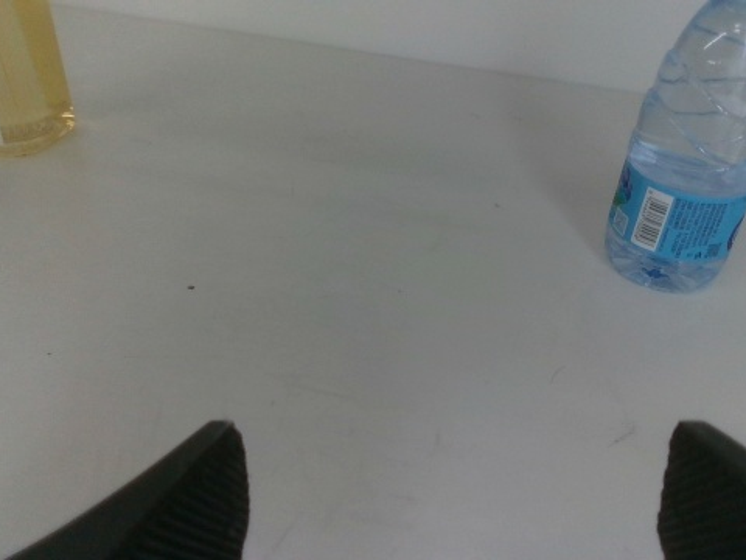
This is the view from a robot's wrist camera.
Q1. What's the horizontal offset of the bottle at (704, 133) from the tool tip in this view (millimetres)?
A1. right: 122 mm

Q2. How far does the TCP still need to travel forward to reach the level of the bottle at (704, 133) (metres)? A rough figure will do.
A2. approximately 0.23 m

